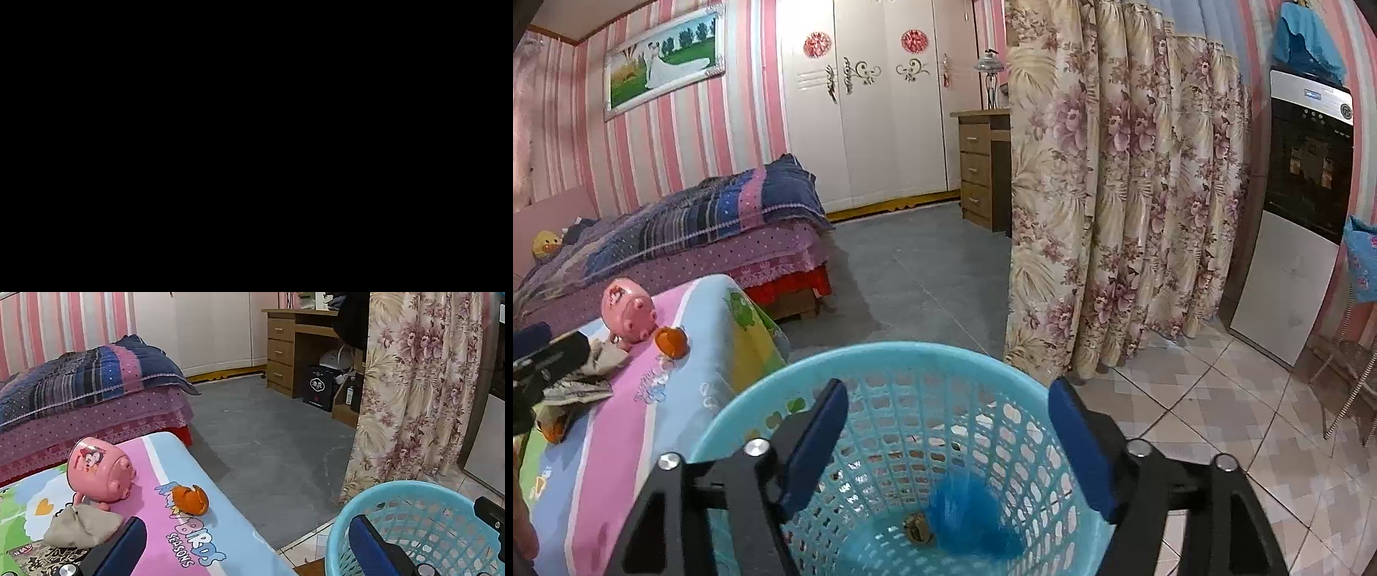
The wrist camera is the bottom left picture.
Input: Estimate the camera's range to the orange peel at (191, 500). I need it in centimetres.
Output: 25.8
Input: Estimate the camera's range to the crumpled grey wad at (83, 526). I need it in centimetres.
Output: 21.9
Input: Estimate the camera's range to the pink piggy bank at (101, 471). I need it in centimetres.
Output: 25.4
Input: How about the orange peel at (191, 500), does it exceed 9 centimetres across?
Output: no
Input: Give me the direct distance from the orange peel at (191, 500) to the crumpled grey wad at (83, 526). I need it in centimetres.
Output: 12.7
